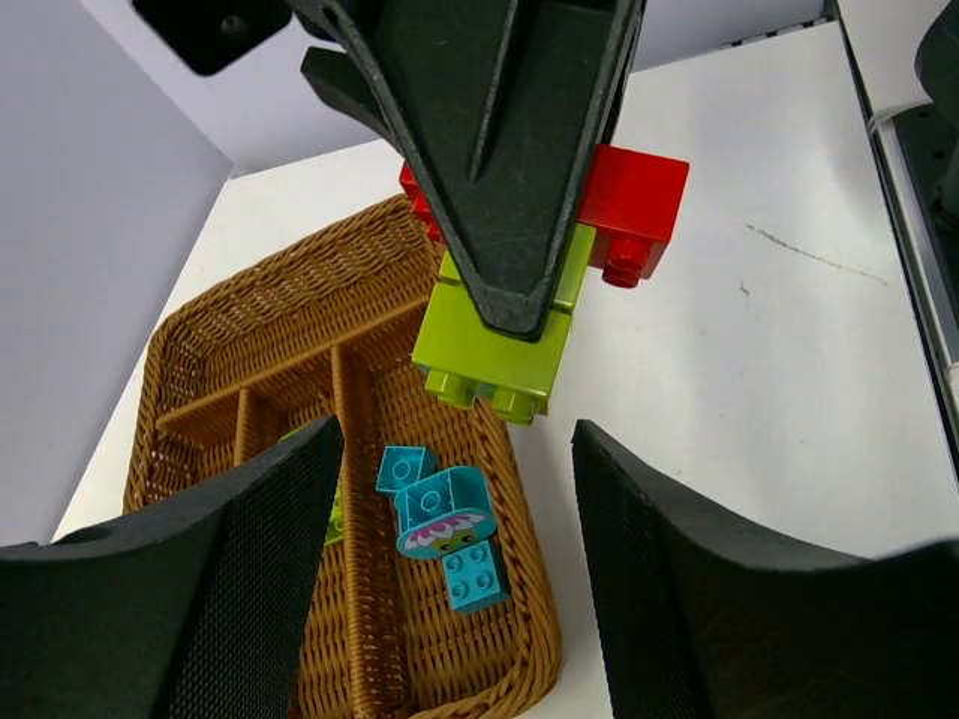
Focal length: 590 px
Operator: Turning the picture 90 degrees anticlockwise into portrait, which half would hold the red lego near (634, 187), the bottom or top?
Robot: top
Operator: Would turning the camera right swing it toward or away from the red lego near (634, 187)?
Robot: toward
